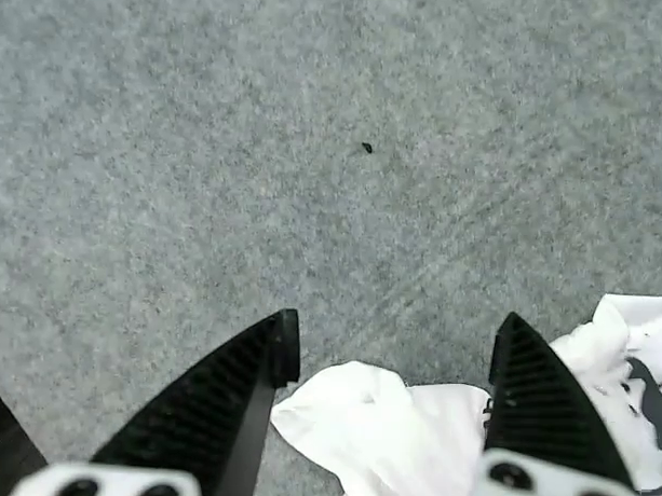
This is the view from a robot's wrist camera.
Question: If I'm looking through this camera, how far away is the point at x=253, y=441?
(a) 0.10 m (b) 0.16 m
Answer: (a) 0.10 m

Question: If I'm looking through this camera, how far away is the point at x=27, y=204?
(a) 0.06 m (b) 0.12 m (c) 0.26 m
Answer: (c) 0.26 m

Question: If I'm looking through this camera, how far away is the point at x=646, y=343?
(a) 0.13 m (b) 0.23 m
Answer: (b) 0.23 m

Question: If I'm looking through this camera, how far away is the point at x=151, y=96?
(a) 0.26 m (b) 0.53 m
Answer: (a) 0.26 m

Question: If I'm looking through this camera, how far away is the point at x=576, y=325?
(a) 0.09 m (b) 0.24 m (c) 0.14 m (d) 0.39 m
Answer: (b) 0.24 m

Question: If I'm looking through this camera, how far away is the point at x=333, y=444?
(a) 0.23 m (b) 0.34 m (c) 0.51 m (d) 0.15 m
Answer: (a) 0.23 m

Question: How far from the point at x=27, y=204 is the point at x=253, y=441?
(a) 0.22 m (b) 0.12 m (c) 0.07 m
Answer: (a) 0.22 m

